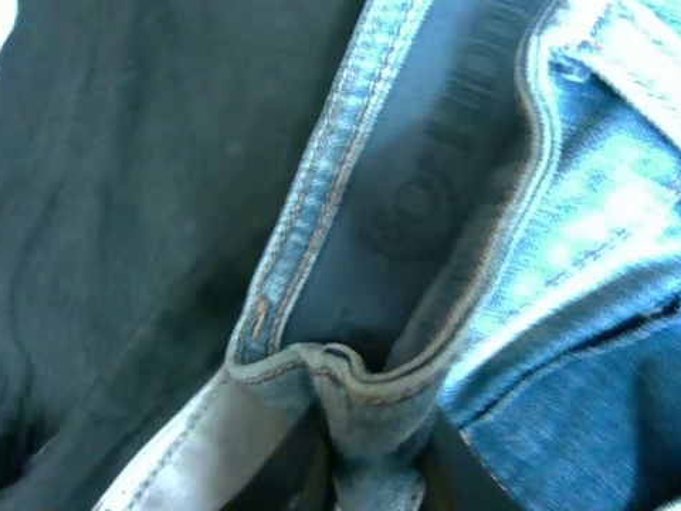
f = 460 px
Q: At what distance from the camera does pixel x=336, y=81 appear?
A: Depth: 9.2 centimeters.
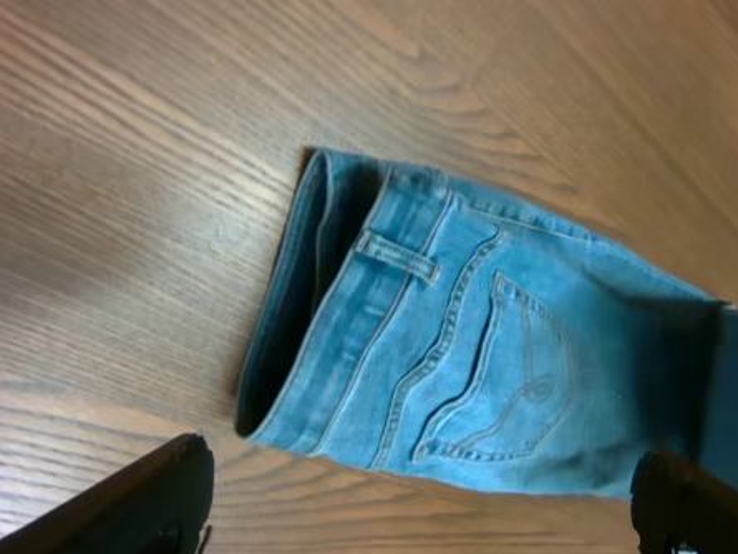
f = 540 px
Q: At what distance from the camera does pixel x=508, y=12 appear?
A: Depth: 38.6 centimeters.
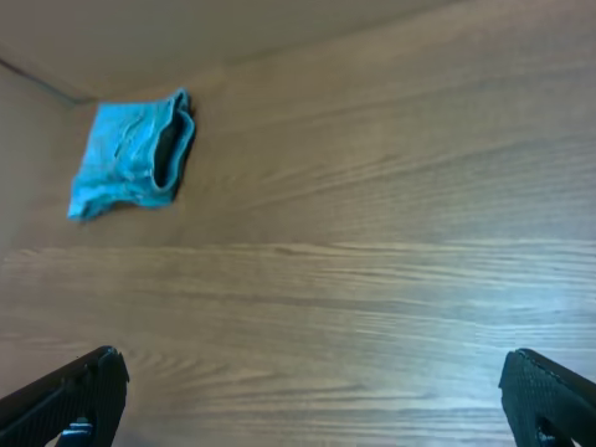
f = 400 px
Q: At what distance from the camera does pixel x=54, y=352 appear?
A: Depth: 68.7 centimeters.
